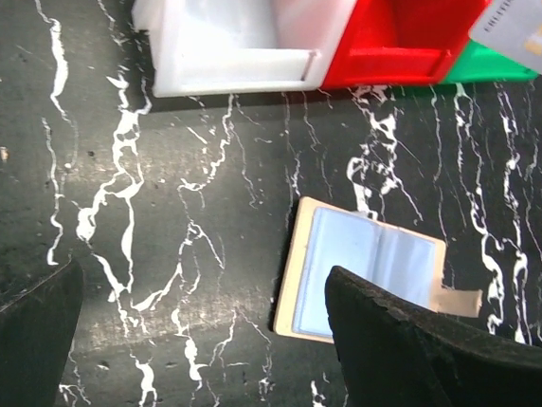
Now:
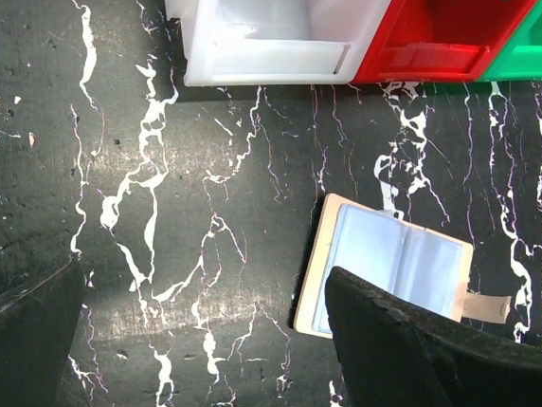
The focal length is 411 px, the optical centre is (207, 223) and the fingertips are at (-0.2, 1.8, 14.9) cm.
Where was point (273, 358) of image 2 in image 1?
[254, 362]
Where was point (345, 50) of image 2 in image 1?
[311, 57]
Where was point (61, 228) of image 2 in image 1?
[37, 241]
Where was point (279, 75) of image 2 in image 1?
[247, 83]
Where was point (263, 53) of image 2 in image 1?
[231, 62]
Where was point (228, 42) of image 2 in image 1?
[196, 52]
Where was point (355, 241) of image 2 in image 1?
[331, 243]
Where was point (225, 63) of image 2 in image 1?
[193, 73]
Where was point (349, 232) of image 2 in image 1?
[324, 235]
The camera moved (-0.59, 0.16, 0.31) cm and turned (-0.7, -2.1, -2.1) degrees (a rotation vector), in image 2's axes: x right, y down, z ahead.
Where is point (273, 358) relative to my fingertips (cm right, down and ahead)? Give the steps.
Match in image 1: (254, 362)
Lens distortion: small
With the camera's turn undone = (254, 362) rotated by (0.7, 2.1, 2.1) degrees = (264, 359)
Shift in x = 264 - 273 = -9 px, too small to triangulate
Depth by eye ≈ 29.6 cm
Right of the camera = (x - centre x) × depth / focal length = (273 - 207) × 29.6 / 411 = 4.8 cm
Down from the camera = (y - centre y) × depth / focal length = (358 - 223) × 29.6 / 411 = 9.7 cm
Offset = (right, down, depth) - fingertips = (4.8, 9.7, 29.6) - (-0.2, 1.8, 14.9) = (5.0, 7.9, 14.7) cm
Between the fingers? no
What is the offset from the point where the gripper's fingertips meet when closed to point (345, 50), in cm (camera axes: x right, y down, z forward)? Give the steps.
Match in image 1: (311, 57)
Lens distortion: small
With the camera's turn undone = (311, 57) rotated by (0.7, 2.1, 2.1) degrees = (334, 54)
Shift in x = 334 - 345 = -11 px
Pixels from centre = 334 - 207 = 127 px
Depth = (focal length × move right - pixels from centre × move ahead) / shift = (411 × (-0.59) - 127 × 0.31) / (-11) = (-242.49 - 39.37) / (-11) = -281.86 / (-11) = 25.6 cm
Right of the camera = (x - centre x) × depth / focal length = (345 - 207) × 25.6 / 411 = 8.6 cm
Down from the camera = (y - centre y) × depth / focal length = (50 - 223) × 25.6 / 411 = -10.8 cm
Offset = (right, down, depth) - fingertips = (8.6, -10.8, 25.6) - (-0.2, 1.8, 14.9) = (8.8, -12.6, 10.7) cm
Between the fingers? no
